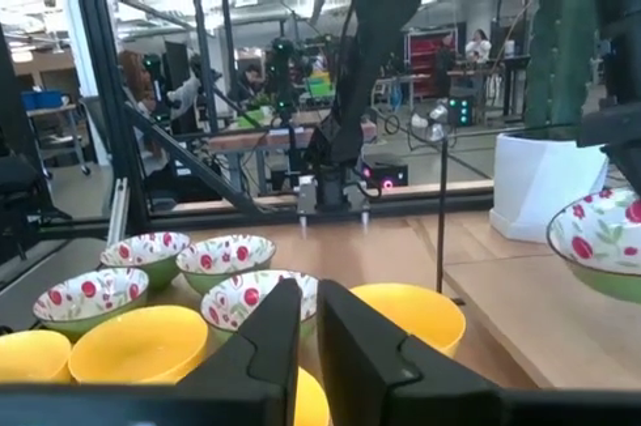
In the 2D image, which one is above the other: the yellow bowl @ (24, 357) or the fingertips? the fingertips
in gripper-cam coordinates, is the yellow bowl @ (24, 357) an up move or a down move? down
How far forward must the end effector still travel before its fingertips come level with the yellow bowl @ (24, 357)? roughly 237 mm
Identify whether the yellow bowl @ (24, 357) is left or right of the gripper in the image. left
